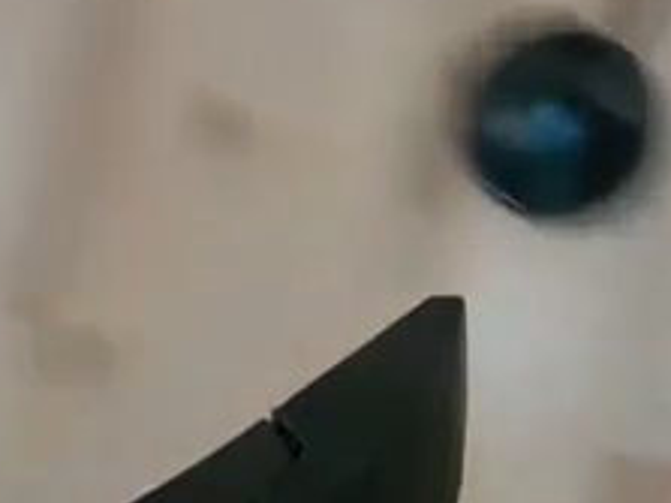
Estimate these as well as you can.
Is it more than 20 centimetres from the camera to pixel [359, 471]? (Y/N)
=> N
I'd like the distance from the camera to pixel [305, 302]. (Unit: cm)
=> Approximately 30.4 centimetres.
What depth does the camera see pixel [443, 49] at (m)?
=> That's 0.317 metres.
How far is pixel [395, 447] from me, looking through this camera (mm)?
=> I'd say 75 millimetres.
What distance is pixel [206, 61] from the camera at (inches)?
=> I'd say 12.4 inches.
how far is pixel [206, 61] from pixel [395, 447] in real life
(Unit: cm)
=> Looks like 25.6 centimetres.
